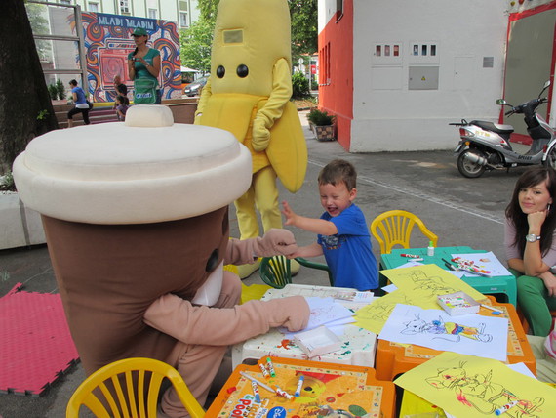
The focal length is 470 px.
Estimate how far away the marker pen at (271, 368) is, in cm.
153.2
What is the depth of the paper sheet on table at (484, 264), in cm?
261.1
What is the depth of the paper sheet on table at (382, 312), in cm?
189.9
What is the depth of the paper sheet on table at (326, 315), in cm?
188.5
